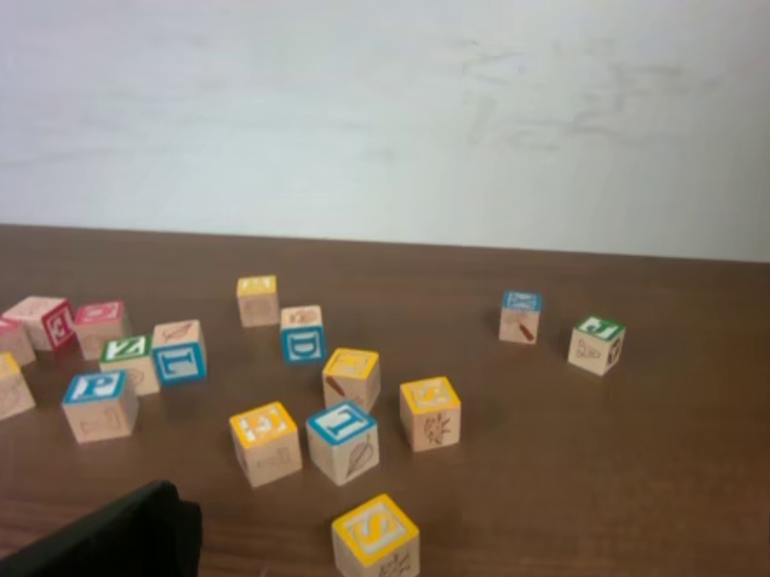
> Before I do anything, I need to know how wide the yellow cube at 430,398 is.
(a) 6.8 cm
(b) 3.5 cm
(b) 3.5 cm
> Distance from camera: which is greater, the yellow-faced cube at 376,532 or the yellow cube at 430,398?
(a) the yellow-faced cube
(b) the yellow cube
(b) the yellow cube
